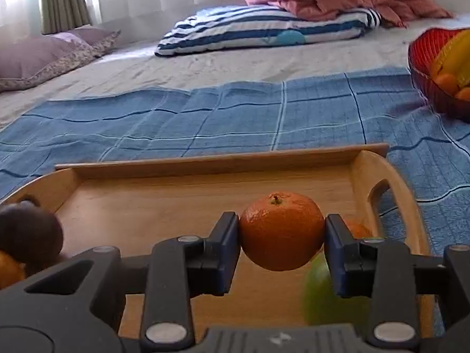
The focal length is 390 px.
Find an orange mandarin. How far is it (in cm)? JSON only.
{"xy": [281, 230], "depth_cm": 12.6}
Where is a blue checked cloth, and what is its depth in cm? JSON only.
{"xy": [235, 117], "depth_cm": 56.0}
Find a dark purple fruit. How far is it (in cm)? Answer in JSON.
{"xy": [24, 233], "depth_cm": 23.6}
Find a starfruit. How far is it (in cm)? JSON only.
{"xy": [464, 57], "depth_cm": 50.9}
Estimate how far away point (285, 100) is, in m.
0.610
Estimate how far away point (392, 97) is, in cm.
56.4
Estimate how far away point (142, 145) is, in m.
0.501
